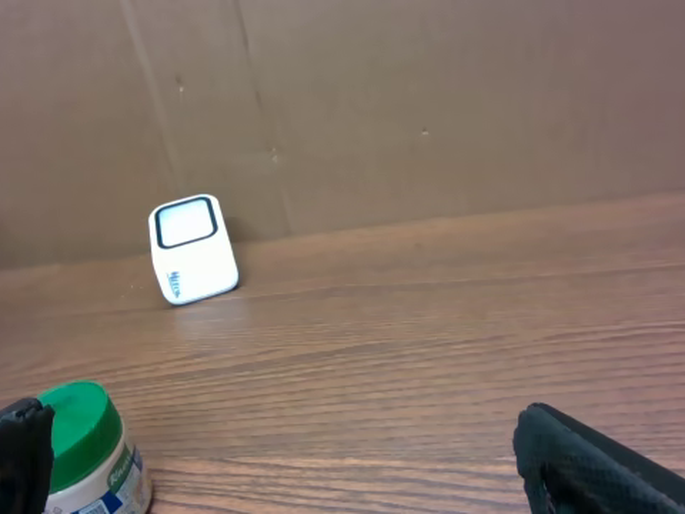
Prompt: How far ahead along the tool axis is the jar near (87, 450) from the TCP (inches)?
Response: About 4.3 in

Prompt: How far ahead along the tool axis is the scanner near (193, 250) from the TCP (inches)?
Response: About 15.9 in

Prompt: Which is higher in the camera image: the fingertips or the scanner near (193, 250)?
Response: The scanner near (193, 250)

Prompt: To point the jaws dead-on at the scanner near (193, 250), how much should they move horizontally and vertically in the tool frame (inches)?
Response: Left: 4.6 in, down: 5.5 in

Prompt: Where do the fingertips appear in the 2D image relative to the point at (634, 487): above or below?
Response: Above

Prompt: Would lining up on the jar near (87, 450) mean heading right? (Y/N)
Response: N

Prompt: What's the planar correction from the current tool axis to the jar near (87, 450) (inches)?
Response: Left: 4.4 in, down: 5.0 in

